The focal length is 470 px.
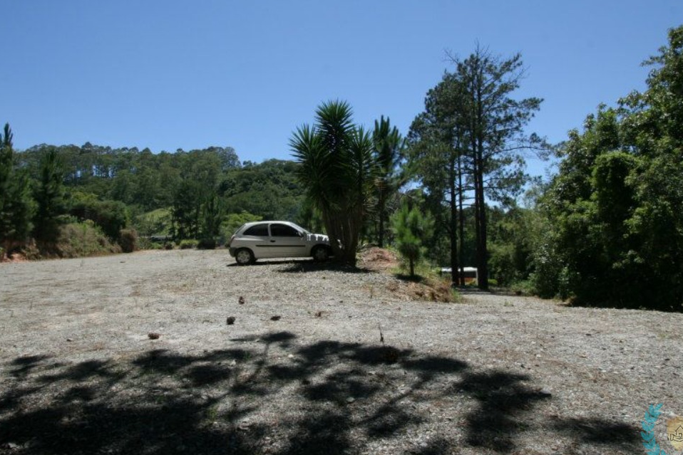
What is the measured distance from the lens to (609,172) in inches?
482

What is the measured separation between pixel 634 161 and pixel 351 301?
8427mm

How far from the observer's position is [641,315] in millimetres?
7357

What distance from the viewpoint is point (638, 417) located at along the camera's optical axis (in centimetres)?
321

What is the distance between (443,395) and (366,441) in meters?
0.94

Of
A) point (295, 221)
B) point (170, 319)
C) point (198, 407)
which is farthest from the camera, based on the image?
point (295, 221)

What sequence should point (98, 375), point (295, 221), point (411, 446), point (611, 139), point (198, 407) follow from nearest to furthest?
point (411, 446), point (198, 407), point (98, 375), point (611, 139), point (295, 221)

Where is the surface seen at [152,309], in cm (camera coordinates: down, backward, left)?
(130, -757, 302)

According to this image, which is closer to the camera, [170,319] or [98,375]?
[98,375]

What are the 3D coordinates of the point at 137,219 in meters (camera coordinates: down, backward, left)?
(-0.91, -53.86, 23.15)

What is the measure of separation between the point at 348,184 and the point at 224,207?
3809 cm

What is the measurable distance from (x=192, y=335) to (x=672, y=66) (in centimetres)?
1555

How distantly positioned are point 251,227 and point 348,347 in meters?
10.8

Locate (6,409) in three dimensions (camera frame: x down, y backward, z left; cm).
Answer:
(128, -335, 236)

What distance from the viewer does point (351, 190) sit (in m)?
13.1

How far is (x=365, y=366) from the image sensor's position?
4413 millimetres

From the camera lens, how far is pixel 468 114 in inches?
1101

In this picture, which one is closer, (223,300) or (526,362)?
(526,362)

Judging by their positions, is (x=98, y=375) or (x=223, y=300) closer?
(x=98, y=375)

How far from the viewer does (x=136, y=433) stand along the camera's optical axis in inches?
117

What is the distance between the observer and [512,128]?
27.8 meters

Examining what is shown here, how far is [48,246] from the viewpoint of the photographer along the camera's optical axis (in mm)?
26953

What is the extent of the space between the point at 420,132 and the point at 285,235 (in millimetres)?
17431
